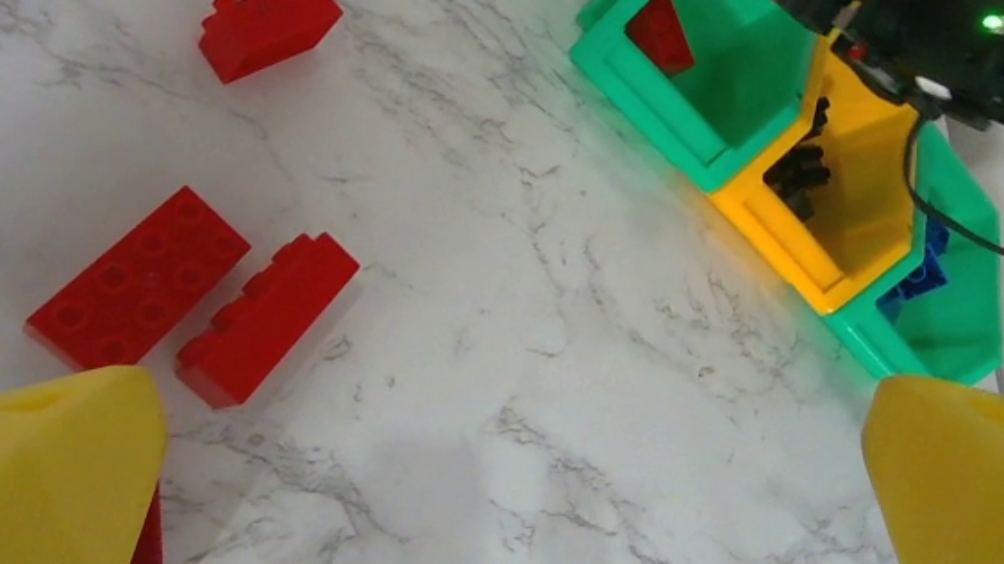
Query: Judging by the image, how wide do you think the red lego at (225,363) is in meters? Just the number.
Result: 0.024
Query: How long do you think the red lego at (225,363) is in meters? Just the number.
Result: 0.067
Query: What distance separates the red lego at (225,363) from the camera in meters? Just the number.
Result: 0.221
